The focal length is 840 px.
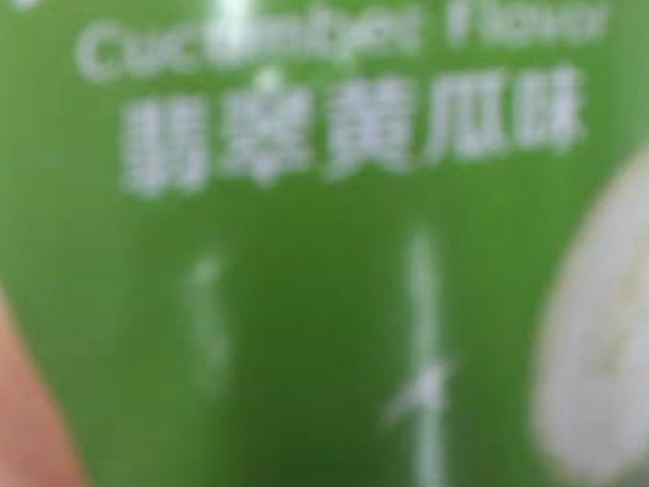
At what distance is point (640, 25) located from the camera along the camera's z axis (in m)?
0.057

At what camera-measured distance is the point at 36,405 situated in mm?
62

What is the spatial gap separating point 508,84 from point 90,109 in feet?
0.088

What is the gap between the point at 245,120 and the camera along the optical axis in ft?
0.178

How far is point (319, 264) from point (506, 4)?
0.067 ft

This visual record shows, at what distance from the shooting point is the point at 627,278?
5.9cm

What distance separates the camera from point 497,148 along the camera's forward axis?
5.5cm

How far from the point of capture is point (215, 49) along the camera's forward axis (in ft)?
0.177

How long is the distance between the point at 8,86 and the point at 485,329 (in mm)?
36

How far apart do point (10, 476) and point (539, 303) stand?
3.9 centimetres

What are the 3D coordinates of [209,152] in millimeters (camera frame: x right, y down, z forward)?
(-7, -6, 55)

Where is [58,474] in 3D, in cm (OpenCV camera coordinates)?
(-1.8, 1.6, 6.2)

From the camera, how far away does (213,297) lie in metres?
0.056

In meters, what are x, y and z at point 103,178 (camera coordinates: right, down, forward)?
(-0.014, -0.004, 0.057)

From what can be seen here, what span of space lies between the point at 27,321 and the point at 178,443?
0.013 meters

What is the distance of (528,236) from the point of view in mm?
56

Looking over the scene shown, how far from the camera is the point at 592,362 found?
5.9 cm
